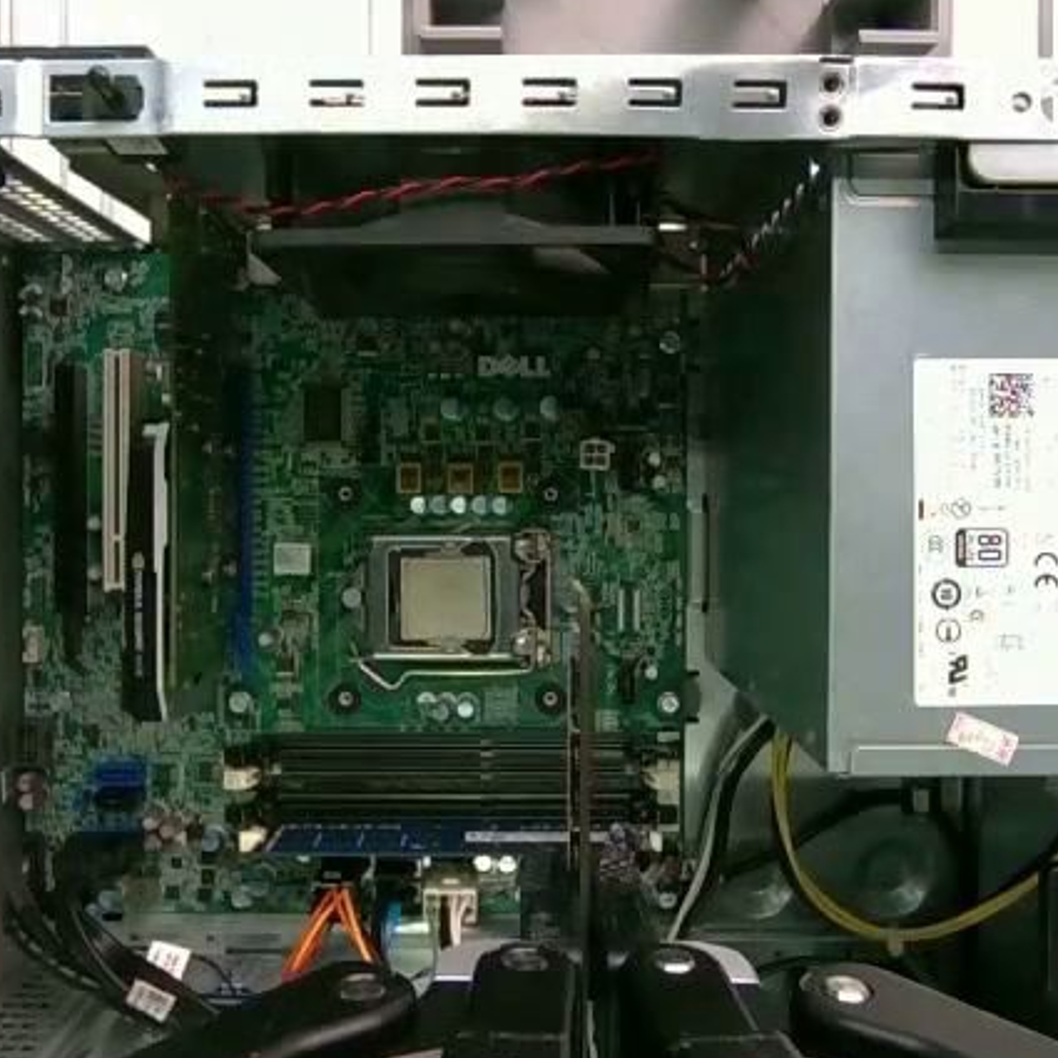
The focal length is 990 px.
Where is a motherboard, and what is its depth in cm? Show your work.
Pixel: (329, 548)
Edges: (26, 564), (686, 574)
Size in pixels = √((686 − 26)² + (574 − 564)²) = 660 px
Actual size ≈ 24.1 cm
Depth = focal length × actual size ÷ size in pixels = 990 × 24.1 ÷ 660 = 36.1 cm
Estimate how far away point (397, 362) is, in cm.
36.1
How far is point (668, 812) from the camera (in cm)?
34.7
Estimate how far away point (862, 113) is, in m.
0.205
